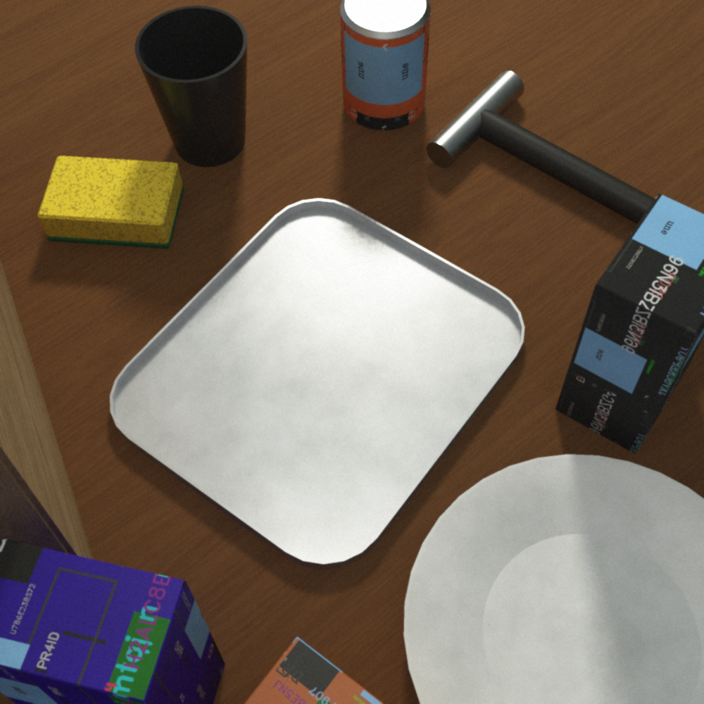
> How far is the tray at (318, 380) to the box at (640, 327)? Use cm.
My estimate is 24.8 cm.
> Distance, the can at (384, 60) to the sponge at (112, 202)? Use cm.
Somewhere around 24.9 cm.
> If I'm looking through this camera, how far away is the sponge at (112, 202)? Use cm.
It's roughly 80.5 cm from the lens.
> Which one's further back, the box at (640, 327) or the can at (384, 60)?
It's the can.
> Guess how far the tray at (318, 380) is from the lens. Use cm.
74.9 cm.
